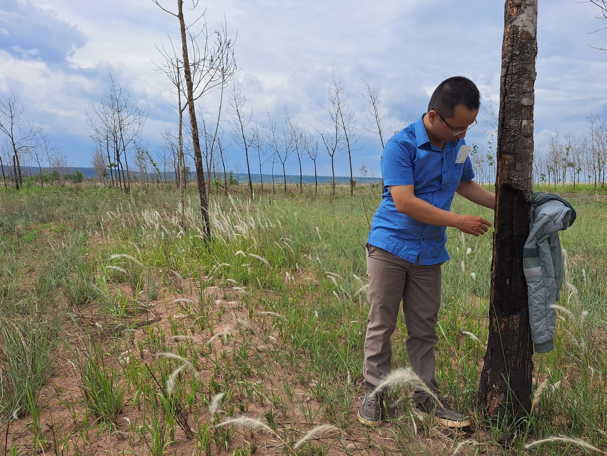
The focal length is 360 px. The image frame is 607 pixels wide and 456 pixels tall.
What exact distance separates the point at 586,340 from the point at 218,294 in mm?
3258

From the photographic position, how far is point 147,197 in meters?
14.1

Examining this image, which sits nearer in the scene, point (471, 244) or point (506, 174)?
point (506, 174)

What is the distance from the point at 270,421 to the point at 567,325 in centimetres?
261

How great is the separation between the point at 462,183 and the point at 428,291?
0.70 metres

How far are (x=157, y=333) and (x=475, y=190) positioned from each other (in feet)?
8.57

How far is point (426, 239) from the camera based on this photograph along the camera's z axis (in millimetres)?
1933

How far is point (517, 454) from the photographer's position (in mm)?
1741

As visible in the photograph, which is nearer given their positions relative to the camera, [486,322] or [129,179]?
[486,322]

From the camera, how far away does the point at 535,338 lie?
177 centimetres

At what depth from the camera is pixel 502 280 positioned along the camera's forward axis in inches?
70.7

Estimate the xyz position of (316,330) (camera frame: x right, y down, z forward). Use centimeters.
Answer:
(10, 80, 284)

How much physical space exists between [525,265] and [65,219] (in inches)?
403

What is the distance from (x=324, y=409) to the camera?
2104mm

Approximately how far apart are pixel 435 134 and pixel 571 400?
5.11 feet

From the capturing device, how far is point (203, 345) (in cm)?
263

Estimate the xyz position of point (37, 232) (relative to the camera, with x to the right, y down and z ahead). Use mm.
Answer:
(-5480, 97, 7335)

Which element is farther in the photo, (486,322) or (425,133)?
(486,322)

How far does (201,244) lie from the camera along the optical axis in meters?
5.55

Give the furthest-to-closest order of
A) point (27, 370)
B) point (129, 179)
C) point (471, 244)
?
point (129, 179) → point (471, 244) → point (27, 370)

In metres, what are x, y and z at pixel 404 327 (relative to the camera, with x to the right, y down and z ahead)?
(0.85, 0.84, 3.07)

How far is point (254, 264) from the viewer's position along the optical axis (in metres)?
4.52

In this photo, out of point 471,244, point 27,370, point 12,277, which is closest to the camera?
point 27,370
